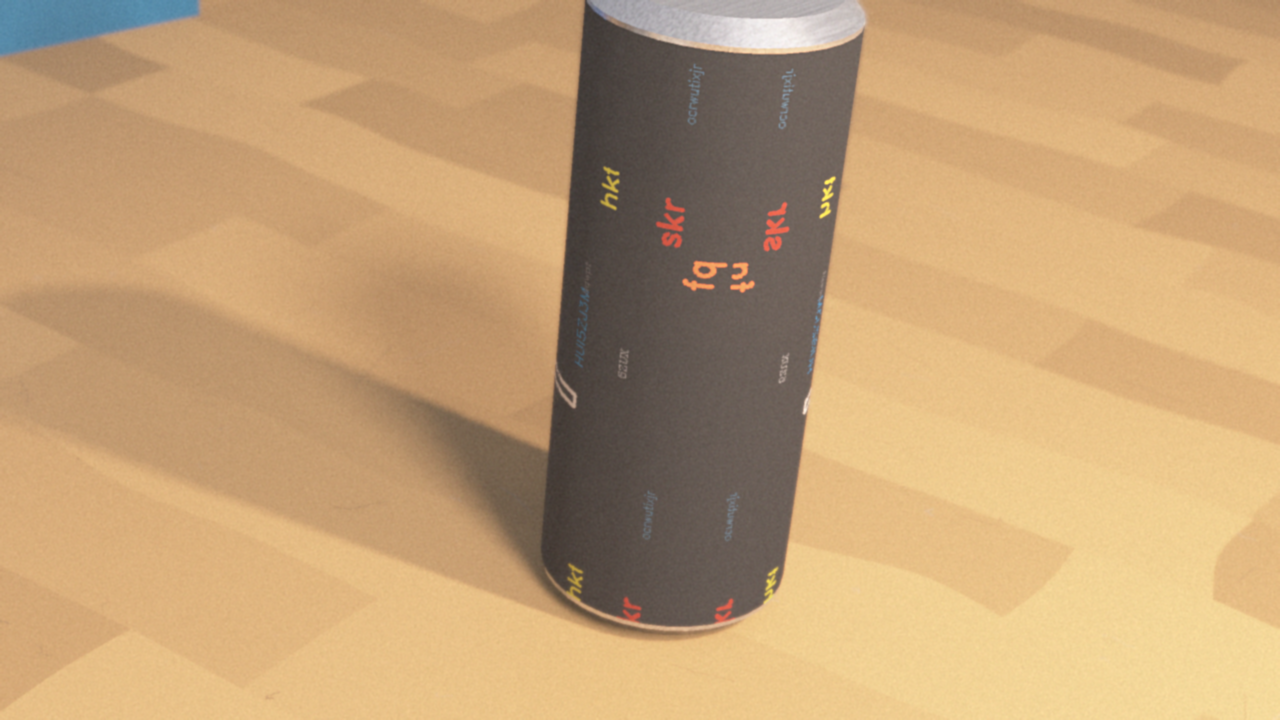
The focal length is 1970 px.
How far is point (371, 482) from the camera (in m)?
0.455
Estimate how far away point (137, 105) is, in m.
0.647
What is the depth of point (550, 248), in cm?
57.7
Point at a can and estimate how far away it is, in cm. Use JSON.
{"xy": [693, 300], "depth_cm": 37.2}
